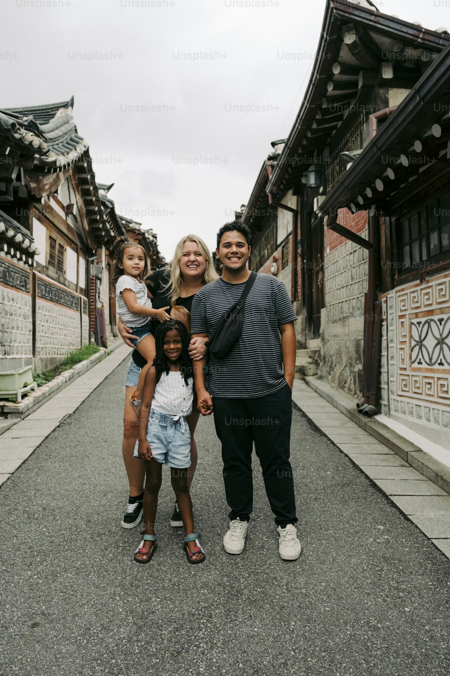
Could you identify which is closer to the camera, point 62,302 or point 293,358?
point 293,358

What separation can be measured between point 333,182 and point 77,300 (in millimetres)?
8585

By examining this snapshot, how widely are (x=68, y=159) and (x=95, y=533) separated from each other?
904cm

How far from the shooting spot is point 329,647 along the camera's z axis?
220 cm

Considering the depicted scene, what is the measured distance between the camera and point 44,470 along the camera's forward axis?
4800 millimetres

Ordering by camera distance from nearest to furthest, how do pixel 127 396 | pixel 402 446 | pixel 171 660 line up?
pixel 171 660
pixel 127 396
pixel 402 446

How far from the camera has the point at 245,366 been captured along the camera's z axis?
3166 millimetres

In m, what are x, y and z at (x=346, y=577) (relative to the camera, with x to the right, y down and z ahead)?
(0.71, 1.39, 2.81)

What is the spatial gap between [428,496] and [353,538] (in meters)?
1.10

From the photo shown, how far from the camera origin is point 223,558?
3066 millimetres

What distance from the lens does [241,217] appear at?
20702mm

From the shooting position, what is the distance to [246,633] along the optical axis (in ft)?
7.54

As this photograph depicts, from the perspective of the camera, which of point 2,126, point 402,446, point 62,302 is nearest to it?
point 402,446

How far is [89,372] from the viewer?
11.8 meters

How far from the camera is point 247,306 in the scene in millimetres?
3181

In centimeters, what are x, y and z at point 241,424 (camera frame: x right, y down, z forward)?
(11, 57, 321)

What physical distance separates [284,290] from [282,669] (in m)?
2.11

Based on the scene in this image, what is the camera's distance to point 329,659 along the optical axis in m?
2.12

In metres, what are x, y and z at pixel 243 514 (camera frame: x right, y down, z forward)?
(0.12, 1.17, 3.22)

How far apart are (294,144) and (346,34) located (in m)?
2.75

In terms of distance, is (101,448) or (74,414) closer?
(101,448)

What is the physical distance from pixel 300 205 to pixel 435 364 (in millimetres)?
7895
